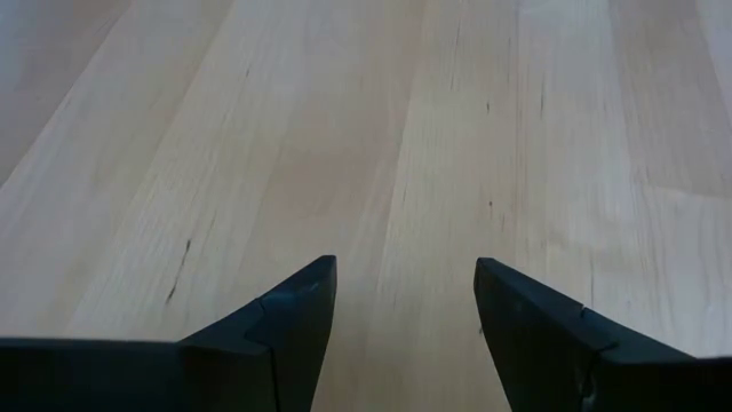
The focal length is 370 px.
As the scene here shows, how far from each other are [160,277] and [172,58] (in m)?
0.096

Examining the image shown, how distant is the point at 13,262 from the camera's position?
0.119 m

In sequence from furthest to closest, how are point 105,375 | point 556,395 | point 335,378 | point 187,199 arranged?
point 187,199 → point 335,378 → point 556,395 → point 105,375

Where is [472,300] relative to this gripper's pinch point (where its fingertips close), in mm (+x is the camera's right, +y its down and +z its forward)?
(24, 10, 12)

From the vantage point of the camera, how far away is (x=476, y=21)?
0.176 meters

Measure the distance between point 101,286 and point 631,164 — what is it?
19.8 centimetres

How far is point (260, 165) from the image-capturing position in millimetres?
138

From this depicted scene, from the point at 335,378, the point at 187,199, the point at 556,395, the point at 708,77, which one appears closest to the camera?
the point at 556,395

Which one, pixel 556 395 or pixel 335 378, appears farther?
pixel 335 378

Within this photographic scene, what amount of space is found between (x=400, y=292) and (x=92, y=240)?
105mm

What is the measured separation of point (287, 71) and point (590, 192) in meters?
0.131

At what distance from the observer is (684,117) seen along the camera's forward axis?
158 millimetres

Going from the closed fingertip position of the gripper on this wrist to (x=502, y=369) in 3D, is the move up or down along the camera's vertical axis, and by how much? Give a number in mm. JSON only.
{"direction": "down", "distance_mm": 18}

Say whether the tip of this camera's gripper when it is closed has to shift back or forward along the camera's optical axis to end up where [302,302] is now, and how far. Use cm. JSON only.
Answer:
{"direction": "back", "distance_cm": 3.5}

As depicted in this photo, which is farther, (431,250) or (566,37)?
(566,37)

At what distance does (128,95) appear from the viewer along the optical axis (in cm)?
14.9

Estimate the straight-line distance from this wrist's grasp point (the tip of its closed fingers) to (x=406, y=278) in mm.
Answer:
14

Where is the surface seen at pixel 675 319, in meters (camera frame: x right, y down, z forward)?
(0.102, 0.036, 0.122)

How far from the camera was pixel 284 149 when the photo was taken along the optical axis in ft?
0.465

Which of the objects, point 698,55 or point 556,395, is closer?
point 556,395

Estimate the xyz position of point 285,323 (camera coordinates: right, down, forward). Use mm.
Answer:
(-15, 20, 66)

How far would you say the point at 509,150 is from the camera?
146 mm

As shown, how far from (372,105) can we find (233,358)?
0.411ft

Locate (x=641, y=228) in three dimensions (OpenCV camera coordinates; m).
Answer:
(0.100, 0.006, 0.135)

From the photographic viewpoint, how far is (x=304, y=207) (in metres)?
0.132

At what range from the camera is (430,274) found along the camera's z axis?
0.407 ft

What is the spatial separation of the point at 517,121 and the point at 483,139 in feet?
0.059
